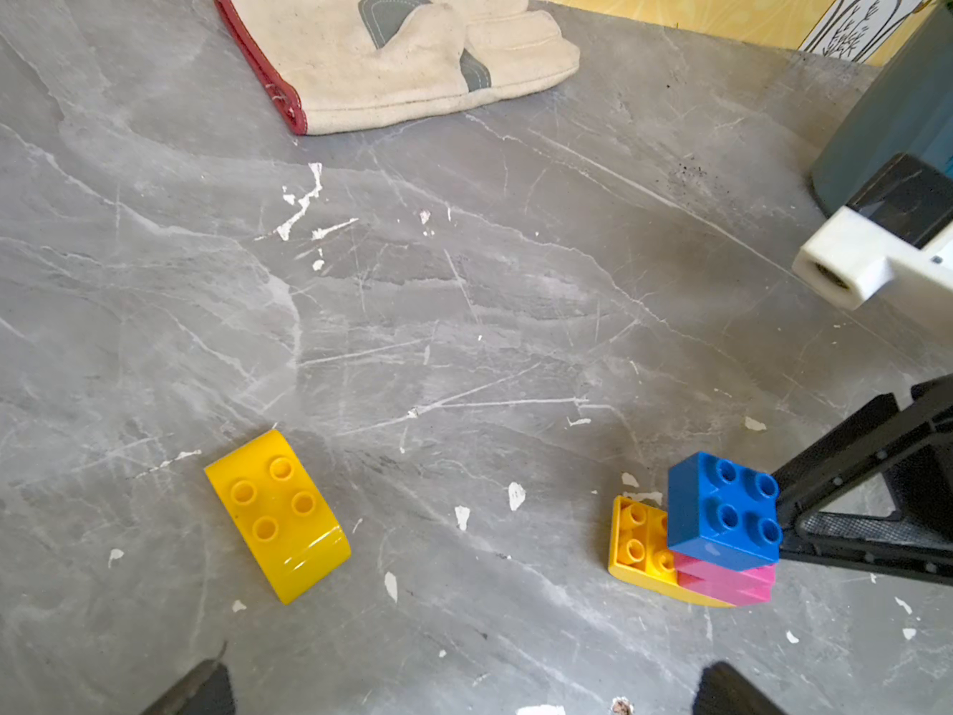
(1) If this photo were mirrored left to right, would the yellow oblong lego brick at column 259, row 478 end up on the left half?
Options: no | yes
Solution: no
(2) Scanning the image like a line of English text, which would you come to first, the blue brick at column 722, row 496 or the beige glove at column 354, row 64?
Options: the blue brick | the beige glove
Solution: the beige glove
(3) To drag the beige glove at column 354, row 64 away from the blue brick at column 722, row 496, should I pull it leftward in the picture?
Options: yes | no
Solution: yes
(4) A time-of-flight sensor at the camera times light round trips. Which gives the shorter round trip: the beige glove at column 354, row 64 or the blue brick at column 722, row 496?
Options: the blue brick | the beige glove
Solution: the blue brick
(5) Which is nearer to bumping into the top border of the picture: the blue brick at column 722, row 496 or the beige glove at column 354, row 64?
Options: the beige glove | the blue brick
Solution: the beige glove
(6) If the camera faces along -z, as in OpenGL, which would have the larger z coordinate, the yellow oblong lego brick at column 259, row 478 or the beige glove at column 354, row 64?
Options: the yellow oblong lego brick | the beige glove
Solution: the yellow oblong lego brick
